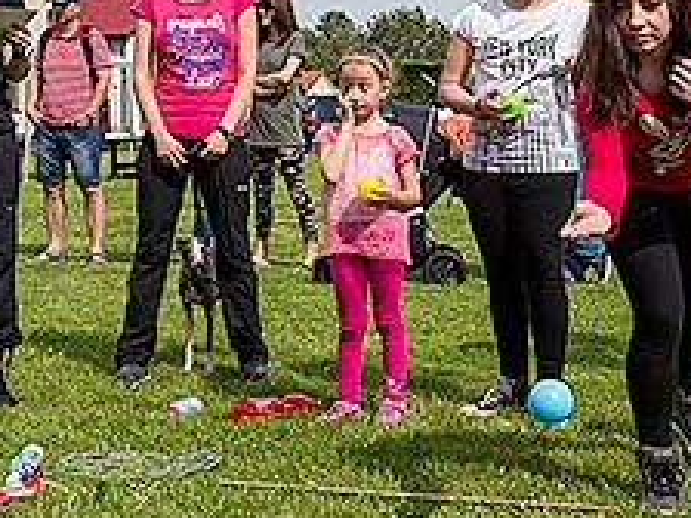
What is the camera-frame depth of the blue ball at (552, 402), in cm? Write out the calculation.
Edge pixels: (525, 402), (574, 402)
Actual size across the view ≈ 14.5 cm
Apparent size = 574 - 525 = 49 px
Focal length ≈ 1670 px
Depth = focal length · actual size / apparent size = 1670 · 14.5 / 49 = 494.2 cm
